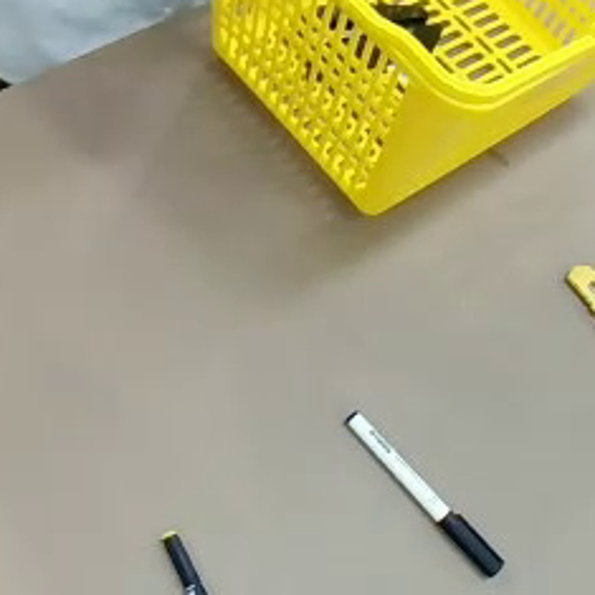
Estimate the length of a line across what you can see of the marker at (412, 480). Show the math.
Actual size ≈ 13.7 cm
Edge pixels: (351, 415), (498, 572)
Apparent size = √((498 − 351)² + (572 − 415)²) = 215 px
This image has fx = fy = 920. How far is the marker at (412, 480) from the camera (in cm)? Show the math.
Distance from the camera = focal length × actual size / apparent size = 920 × 13.7 / 215 = 58.6 cm
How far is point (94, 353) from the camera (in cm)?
55.4
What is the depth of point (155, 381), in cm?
55.9
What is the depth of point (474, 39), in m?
0.74
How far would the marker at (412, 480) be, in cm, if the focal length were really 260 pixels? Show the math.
Distance from the camera = focal length × actual size / apparent size = 260 × 13.7 / 215 = 16.6 cm
